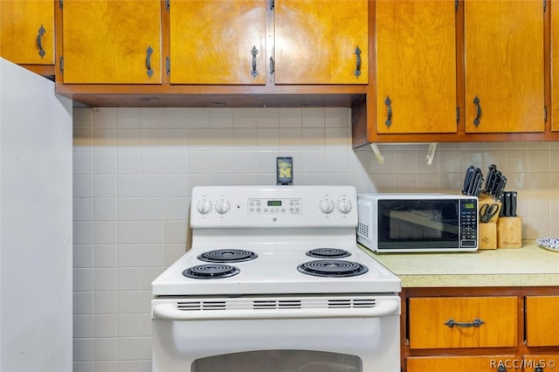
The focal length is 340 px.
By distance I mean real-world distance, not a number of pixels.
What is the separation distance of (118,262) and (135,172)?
0.45 m

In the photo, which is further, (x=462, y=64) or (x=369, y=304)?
(x=462, y=64)

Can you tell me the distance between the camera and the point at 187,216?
1.71m

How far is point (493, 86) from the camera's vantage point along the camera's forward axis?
4.63 feet

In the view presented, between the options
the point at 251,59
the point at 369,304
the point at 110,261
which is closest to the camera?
the point at 369,304

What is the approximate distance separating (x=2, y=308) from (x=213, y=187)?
84 cm

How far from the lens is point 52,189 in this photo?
1.38 metres

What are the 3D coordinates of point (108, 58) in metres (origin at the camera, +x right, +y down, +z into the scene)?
(-0.68, -0.51, 1.36)

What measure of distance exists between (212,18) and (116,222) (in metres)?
1.05

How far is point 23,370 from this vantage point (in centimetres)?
119

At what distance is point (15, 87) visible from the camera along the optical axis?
1.15 meters

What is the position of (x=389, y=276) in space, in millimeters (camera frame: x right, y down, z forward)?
(342, 280, 1065)

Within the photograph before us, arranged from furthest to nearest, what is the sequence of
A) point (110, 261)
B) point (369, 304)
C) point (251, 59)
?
point (110, 261) > point (251, 59) > point (369, 304)

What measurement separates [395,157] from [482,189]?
0.42 metres

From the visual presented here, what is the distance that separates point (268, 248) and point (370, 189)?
61cm

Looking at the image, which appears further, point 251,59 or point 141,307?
point 141,307

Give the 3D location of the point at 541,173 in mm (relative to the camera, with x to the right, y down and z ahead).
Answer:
(1339, -65, 1757)

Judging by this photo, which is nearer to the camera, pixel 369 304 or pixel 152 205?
pixel 369 304

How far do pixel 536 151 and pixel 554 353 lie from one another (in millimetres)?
1051

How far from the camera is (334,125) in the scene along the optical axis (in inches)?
68.5

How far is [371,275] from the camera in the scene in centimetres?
108

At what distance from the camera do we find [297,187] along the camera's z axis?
157 centimetres

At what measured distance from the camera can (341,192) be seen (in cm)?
158
